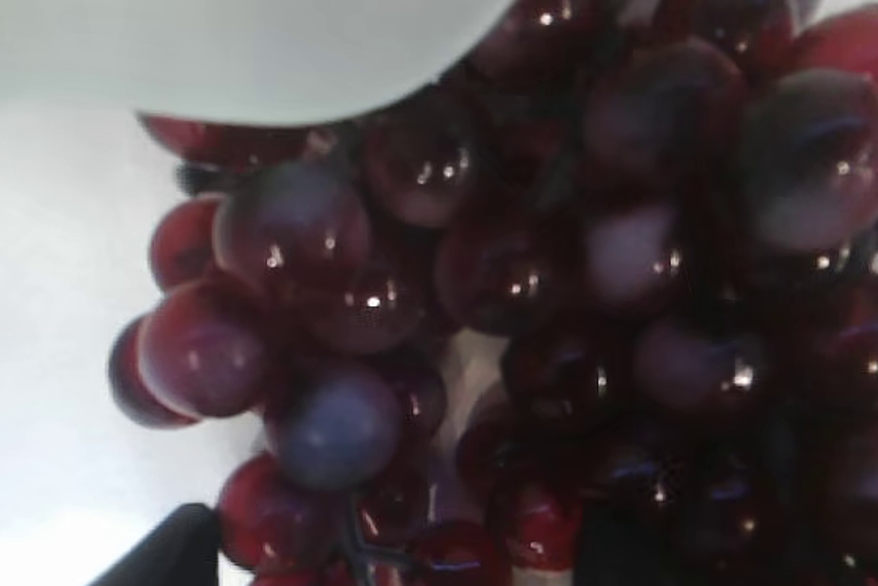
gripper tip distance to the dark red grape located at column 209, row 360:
0.047 m
